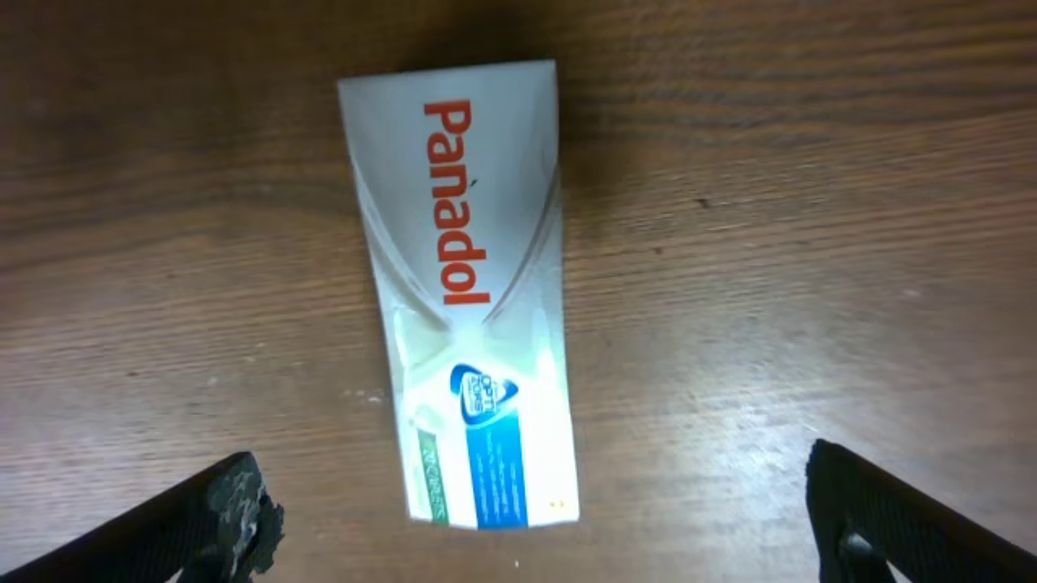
Edge to edge, the white carton spans 4.6 cm.
Looking through the camera, the white carton is about 11.9 cm away.
Based on the photo, the length of the white carton is estimated at 12.0 cm.
